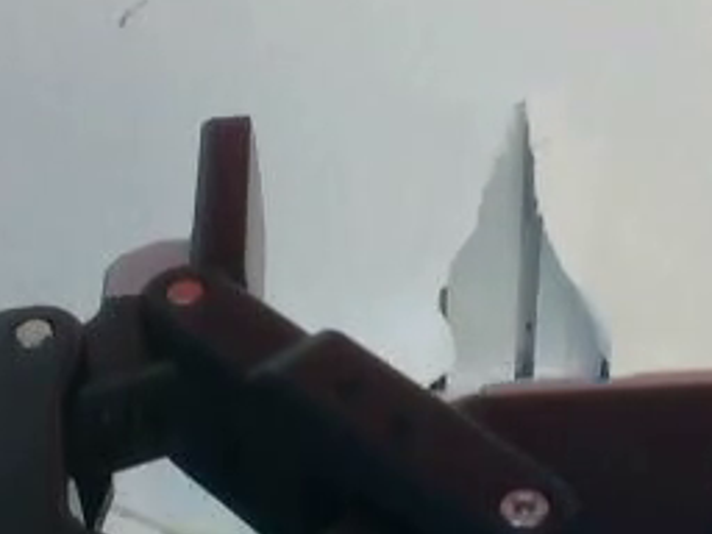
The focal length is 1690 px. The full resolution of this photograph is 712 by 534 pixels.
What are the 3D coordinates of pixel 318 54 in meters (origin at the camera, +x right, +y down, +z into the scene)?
(-0.014, -0.081, 0.652)

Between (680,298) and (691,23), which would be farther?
(680,298)

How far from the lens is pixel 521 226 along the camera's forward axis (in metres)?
0.712

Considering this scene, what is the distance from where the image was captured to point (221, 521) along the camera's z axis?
831 mm

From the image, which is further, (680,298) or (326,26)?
(680,298)

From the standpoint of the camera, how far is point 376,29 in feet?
2.116

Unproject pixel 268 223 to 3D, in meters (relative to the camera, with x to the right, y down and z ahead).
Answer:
(-0.037, -0.018, 0.710)

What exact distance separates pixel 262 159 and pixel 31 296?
0.420 ft

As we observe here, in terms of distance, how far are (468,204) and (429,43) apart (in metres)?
0.082

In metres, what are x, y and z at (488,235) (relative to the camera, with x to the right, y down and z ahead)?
(0.056, -0.013, 0.715)

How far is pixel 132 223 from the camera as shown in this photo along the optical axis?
709mm

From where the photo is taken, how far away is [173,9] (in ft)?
2.088

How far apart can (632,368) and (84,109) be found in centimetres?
27.8

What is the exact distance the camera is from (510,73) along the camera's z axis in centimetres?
66.0

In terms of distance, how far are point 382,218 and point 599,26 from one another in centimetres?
12.4

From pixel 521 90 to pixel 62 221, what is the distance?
0.198 m

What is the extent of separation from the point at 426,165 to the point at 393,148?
16 mm

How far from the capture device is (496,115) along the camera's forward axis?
674 millimetres

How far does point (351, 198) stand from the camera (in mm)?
702

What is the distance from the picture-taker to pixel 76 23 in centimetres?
64.0
